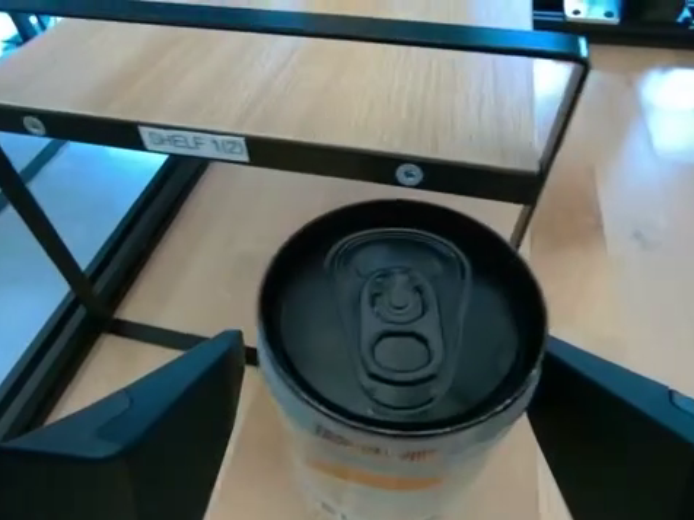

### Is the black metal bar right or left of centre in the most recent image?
Right.

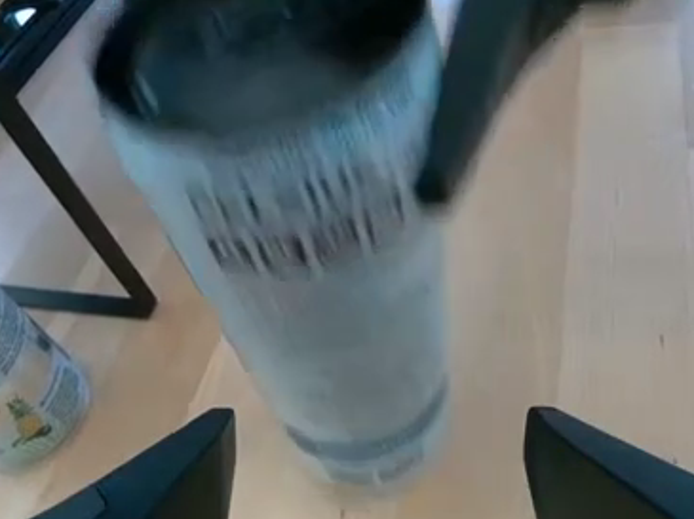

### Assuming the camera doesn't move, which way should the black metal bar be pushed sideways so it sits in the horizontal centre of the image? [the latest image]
Right.

